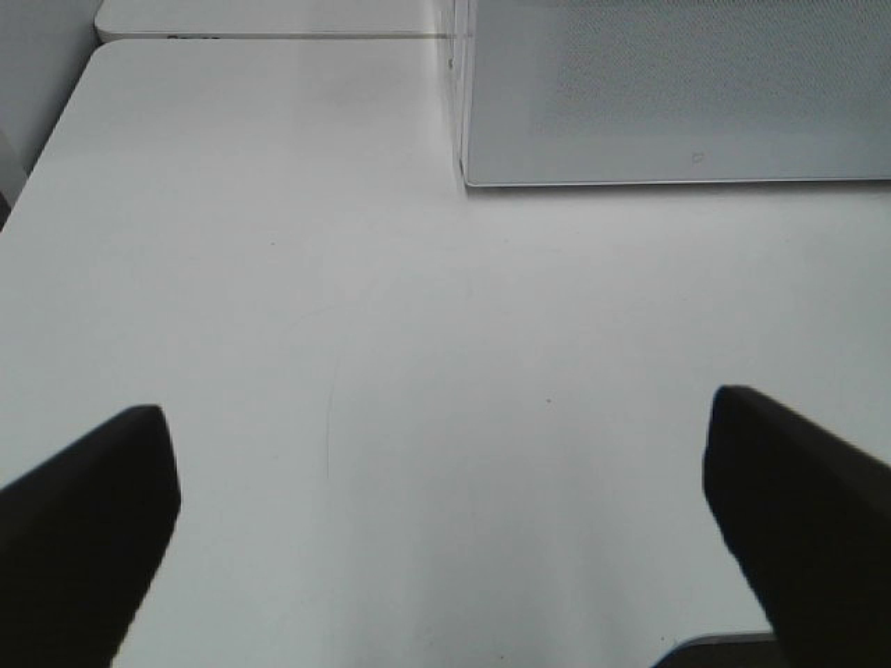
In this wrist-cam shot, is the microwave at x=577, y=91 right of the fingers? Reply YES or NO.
YES
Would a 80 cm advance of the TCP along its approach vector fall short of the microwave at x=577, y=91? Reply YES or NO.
NO
